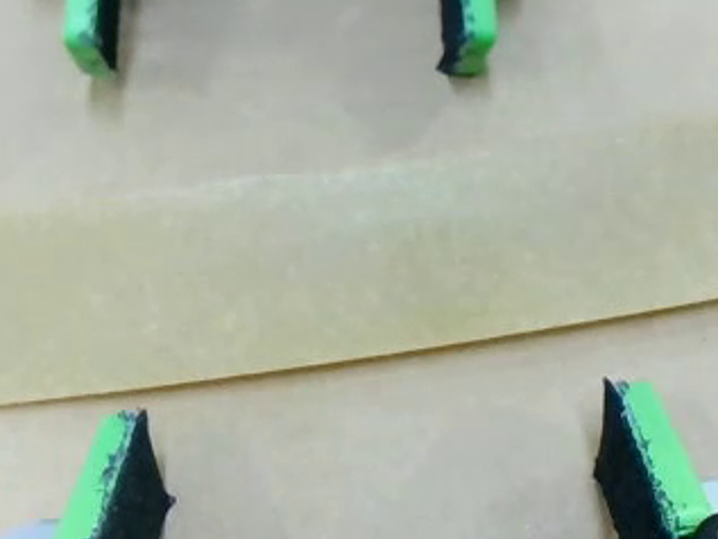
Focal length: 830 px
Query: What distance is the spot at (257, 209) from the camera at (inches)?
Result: The spot at (257, 209) sits about 7.2in away.
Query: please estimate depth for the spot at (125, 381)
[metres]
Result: 0.165m from the camera.
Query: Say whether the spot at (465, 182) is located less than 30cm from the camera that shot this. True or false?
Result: true
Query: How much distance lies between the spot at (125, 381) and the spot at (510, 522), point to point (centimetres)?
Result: About 8.1cm, straight-line.
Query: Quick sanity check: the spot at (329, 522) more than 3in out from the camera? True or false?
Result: true
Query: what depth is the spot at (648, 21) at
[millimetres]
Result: Somewhere near 199mm.
